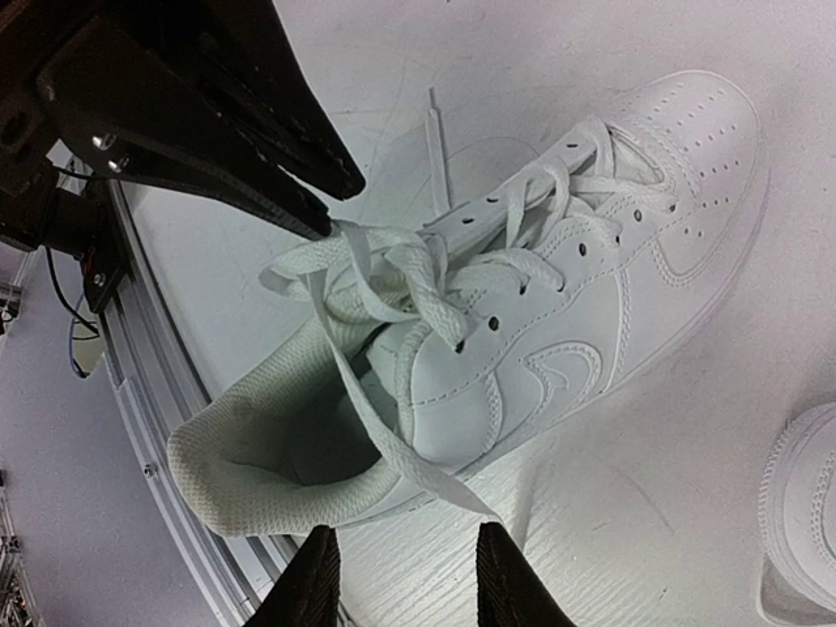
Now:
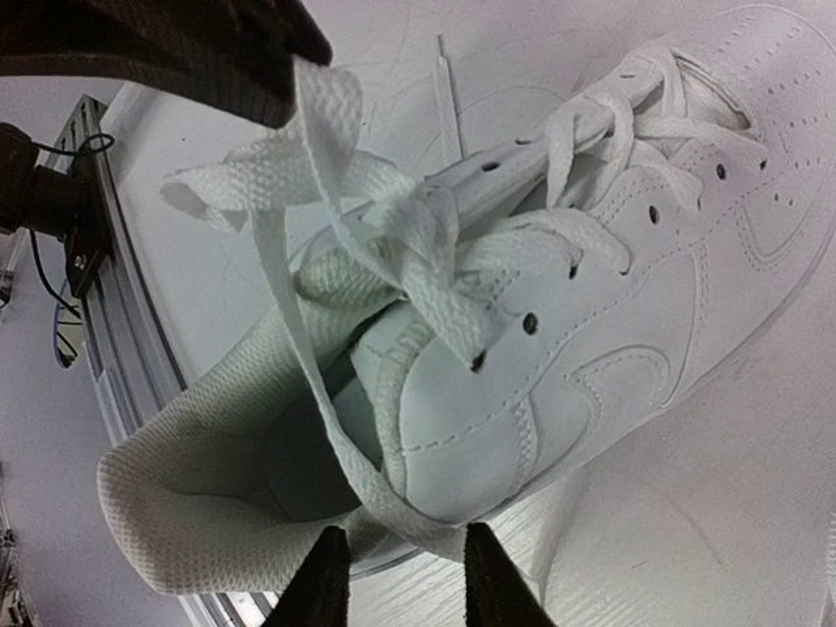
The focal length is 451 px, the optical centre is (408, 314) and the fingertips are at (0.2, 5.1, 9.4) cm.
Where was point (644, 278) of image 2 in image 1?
[576, 294]
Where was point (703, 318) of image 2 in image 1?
[627, 322]
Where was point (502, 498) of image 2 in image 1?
[483, 450]
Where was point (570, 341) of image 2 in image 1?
[521, 336]
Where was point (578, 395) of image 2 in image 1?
[529, 373]
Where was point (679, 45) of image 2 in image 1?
[617, 114]
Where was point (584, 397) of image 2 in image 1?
[534, 376]
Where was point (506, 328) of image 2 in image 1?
[477, 326]
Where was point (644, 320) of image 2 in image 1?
[577, 323]
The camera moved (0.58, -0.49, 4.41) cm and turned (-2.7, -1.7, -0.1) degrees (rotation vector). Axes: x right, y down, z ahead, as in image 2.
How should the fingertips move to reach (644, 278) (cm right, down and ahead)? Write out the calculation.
Match in image 1: (576, 294)
Lens distortion: too large to triangulate
Depth: about 8.6 cm
Right of the camera: about 5.0 cm
Down from the camera: about -0.7 cm
From the fingertips = (right, down, depth) - fingertips = (5.0, -0.7, 8.6) - (0.2, 5.1, 9.4) = (4.8, -5.8, -0.8) cm
Would the fingertips close on that exact spot? no
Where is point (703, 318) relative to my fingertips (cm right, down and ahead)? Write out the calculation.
Match in image 1: (627, 322)
Lens distortion: too large to triangulate
Depth: about 9.6 cm
Right of the camera: about 7.3 cm
Down from the camera: about 0.1 cm
From the fingertips = (right, down, depth) - fingertips = (7.3, 0.1, 9.6) - (0.2, 5.1, 9.4) = (7.1, -5.0, 0.2) cm
Would the fingertips close on that exact spot? no
